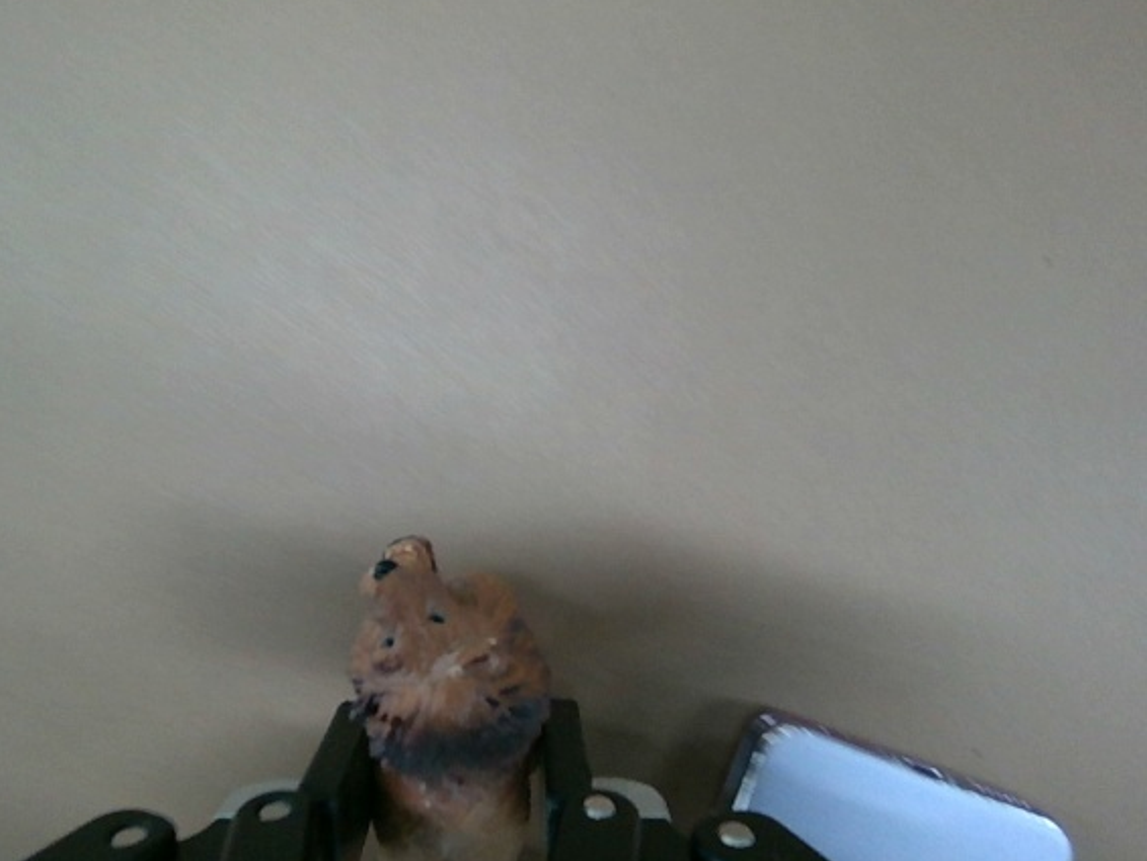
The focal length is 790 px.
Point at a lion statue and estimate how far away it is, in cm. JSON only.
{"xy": [444, 657], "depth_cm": 12.5}
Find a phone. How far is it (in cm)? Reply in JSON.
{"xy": [904, 839], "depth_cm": 18.5}
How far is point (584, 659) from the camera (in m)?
0.19
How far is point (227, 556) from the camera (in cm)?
19.3
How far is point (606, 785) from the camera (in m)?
0.13
